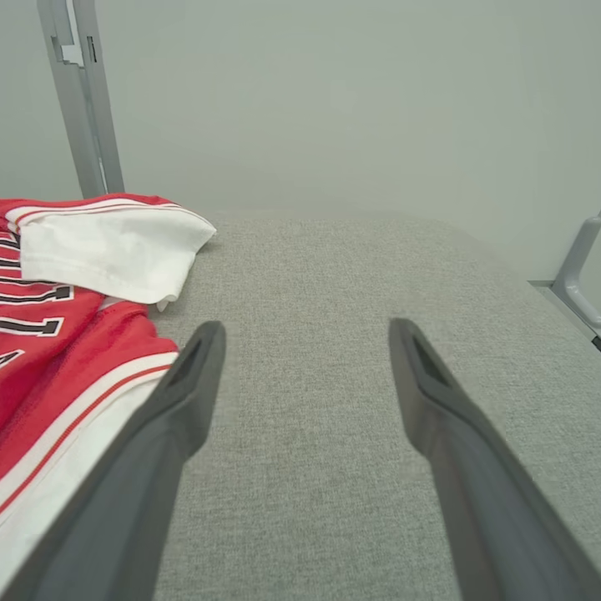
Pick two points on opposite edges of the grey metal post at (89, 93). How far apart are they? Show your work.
Actual size ≈ 7.1 cm
Endpoints: (59, 99), (107, 91)
Size in pixels = √((107 - 59)² + (99 - 91)²) = 49 px
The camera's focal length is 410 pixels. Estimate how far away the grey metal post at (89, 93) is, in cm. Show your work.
Distance from the camera = focal length · actual size / size in pixels = 410 · 7.1 / 49 = 59.4 cm
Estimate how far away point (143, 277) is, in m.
0.288
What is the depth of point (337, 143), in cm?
71.1
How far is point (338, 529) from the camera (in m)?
0.183
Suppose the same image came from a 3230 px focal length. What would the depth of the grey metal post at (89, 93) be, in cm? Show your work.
Distance from the camera = focal length · actual size / size in pixels = 3230 · 7.1 / 49 = 468.0 cm
